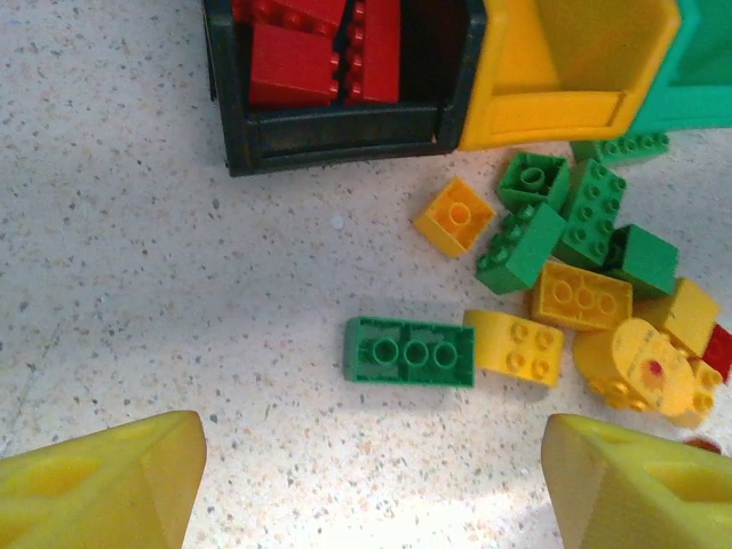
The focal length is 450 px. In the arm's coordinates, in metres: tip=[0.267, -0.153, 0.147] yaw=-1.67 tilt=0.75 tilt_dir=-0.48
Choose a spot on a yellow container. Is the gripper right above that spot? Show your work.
Yellow container: at (572, 69)
Spot straight below the gripper: (285, 397)
Error right in the image: about 0.178 m
Error up in the image: about 0.208 m
Image right, in the arm's axes = (cos(yaw), sin(yaw)) = (cos(-1.67), sin(-1.67)) = (-0.099, -0.995)
Image up, in the arm's axes = (-sin(yaw), cos(yaw)) = (0.995, -0.099)
Move = error right * image right + error up * image up = 0.178 * (-0.099, -0.995) + 0.208 * (0.995, -0.099) = (0.189, -0.198) m
Target = tip + move = (0.267, -0.153) + (0.189, -0.198) = (0.456, -0.351) m
Length of the move = sqrt(0.189^2 + (-0.198)^2) = 0.274 m
Lined up (within 0.02 m)? 0.274 >= 0.02, so no
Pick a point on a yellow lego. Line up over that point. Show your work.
Yellow lego: at (515, 345)
Spot straight below the gripper: (285, 397)
Error right in the image: about 0.120 m
Error up in the image: about 0.026 m
Image right, in the arm's axes = (cos(yaw), sin(yaw)) = (cos(-1.67), sin(-1.67)) = (-0.099, -0.995)
Image up, in the arm's axes = (-sin(yaw), cos(yaw)) = (0.995, -0.099)
Move = error right * image right + error up * image up = 0.120 * (-0.099, -0.995) + 0.026 * (0.995, -0.099) = (0.014, -0.122) m
Target = tip + move = (0.267, -0.153) + (0.014, -0.122) = (0.281, -0.275) m
Length of the move = sqrt(0.014^2 + (-0.122)^2) = 0.123 m
Lined up before the move (within 0.02 m)? 0.123 >= 0.02, so no
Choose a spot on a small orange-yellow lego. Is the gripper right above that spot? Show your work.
Small orange-yellow lego: at (454, 215)
Spot straight below the gripper: (285, 397)
Error right in the image: about 0.088 m
Error up in the image: about 0.097 m
Image right, in the arm's axes = (cos(yaw), sin(yaw)) = (cos(-1.67), sin(-1.67)) = (-0.099, -0.995)
Image up, in the arm's axes = (-sin(yaw), cos(yaw)) = (0.995, -0.099)
Move = error right * image right + error up * image up = 0.088 * (-0.099, -0.995) + 0.097 * (0.995, -0.099) = (0.088, -0.097) m
Target = tip + move = (0.267, -0.153) + (0.088, -0.097) = (0.355, -0.250) m
Length of the move = sqrt(0.088^2 + (-0.097)^2) = 0.131 m
Lined up (within 0.02 m)? 0.131 >= 0.02, so no
